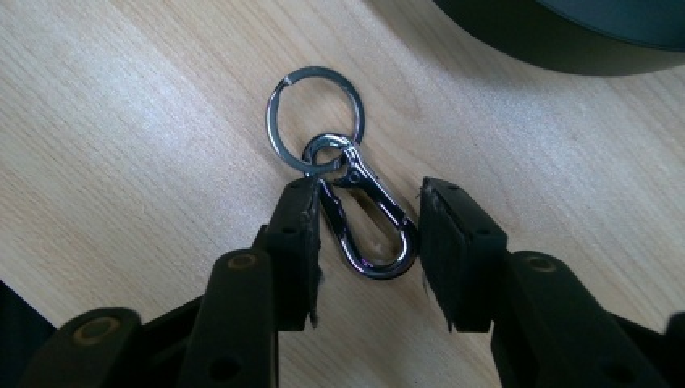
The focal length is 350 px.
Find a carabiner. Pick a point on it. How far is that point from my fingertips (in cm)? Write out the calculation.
Where the fingertips would meet: pixel (369, 214), depth ≈ 11.2 cm
Carabiner: pixel (361, 177), depth ≈ 10.7 cm
Ahead = object depth − fingertip depth = 10.7 − 11.2 = -0.5 cm
Right of the fingertips ≈ -0.3 cm
Down from the fingertips ≈ -1.2 cm
Total distance = √(ahead² + right² + down²) = √((-0.5)² + (-0.3)² + (-1.2)²) = 1.3 cm
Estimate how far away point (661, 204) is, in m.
0.111
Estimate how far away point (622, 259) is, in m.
0.114
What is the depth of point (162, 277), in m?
0.114
